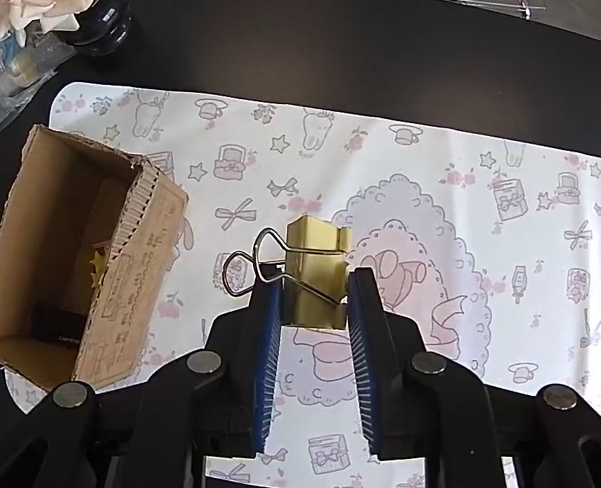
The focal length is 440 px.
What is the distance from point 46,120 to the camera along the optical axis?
0.438 meters

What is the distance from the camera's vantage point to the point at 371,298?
0.106 metres

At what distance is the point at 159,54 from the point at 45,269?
269mm

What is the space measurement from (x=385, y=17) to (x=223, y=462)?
51.9 centimetres

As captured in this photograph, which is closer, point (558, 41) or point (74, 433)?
point (74, 433)

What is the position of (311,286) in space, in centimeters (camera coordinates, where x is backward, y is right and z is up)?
(-13.0, 0.3, -1.3)

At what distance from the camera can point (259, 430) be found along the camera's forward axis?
0.074 meters

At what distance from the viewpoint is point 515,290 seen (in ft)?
1.363

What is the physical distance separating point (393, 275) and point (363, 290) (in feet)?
1.044

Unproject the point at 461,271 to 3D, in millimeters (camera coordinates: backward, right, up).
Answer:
(-418, 161, -32)

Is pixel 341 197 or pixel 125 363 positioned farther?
pixel 341 197

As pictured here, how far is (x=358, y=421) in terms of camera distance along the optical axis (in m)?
0.404

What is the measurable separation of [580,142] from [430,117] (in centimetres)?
19.7

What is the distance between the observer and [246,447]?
7.2 centimetres

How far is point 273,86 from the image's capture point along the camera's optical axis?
44.0cm

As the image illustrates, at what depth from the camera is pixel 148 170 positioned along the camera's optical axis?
0.999ft

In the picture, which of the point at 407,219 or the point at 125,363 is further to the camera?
the point at 407,219

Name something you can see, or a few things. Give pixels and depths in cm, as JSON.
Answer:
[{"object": "patterned white mat", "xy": [451, 173], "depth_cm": 42.9}, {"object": "gold binder clip", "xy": [314, 280], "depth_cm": 13.0}, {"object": "open cardboard box", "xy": [139, 244], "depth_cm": 33.0}]
